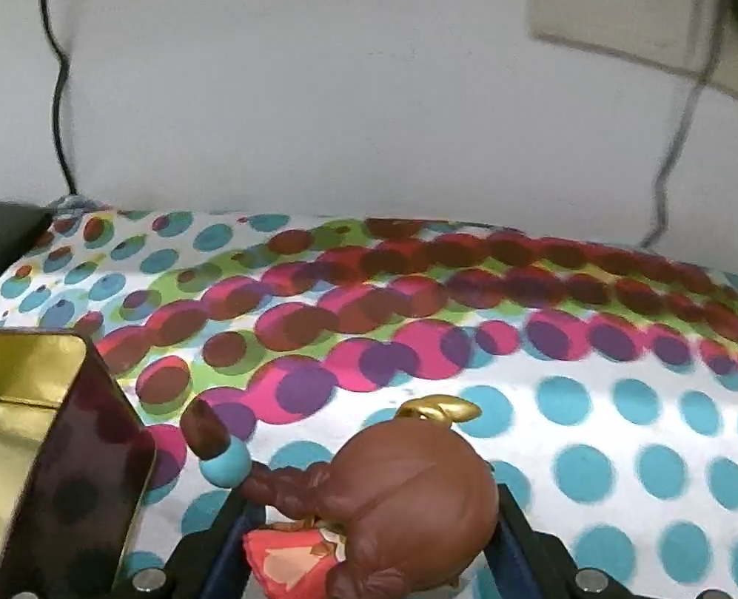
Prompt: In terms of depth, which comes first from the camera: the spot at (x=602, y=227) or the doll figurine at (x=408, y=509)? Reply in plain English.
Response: The doll figurine at (x=408, y=509) is nearer.

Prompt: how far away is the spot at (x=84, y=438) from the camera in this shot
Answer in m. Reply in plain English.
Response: Maybe 0.107 metres.

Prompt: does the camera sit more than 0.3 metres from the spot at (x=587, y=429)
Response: no

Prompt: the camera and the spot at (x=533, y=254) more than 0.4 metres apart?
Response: no

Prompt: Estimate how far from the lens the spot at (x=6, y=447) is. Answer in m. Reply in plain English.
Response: I'd say 0.144 metres.

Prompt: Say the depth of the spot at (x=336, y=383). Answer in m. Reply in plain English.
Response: The depth is 0.175 metres.

